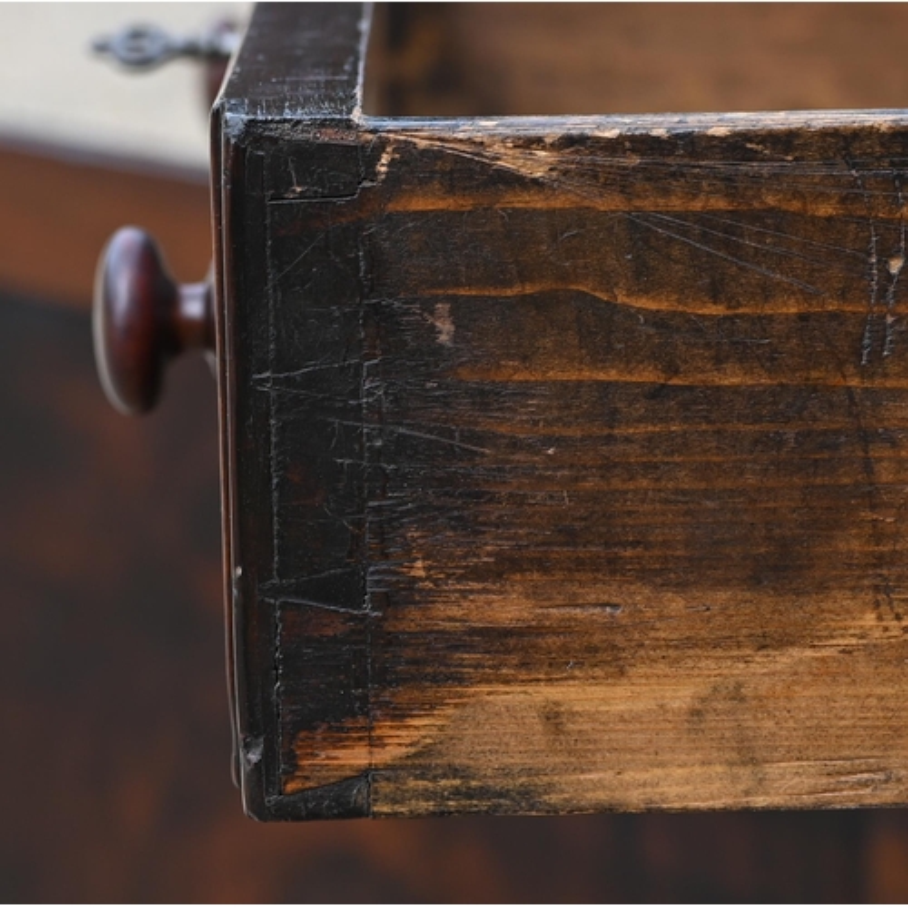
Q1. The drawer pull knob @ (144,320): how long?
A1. 3.8 cm

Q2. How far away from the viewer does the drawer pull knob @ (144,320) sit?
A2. 40.6 cm

